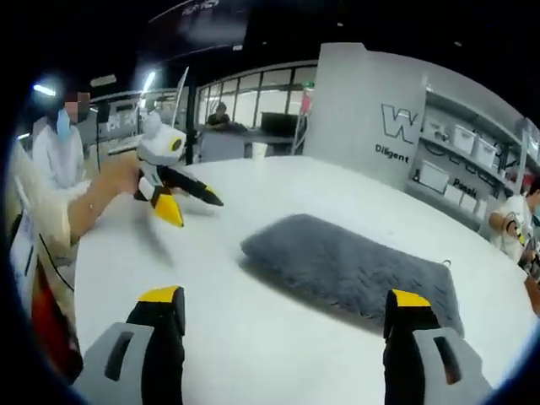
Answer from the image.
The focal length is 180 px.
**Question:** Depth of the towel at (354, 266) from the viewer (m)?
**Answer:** 0.230m

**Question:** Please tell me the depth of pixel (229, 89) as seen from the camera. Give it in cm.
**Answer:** 450.4cm

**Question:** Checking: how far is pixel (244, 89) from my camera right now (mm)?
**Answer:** 4161mm

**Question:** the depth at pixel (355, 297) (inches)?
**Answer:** 7.2in

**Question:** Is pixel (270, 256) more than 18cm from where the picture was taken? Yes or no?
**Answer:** yes

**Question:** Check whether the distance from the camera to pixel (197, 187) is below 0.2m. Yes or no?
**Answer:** no

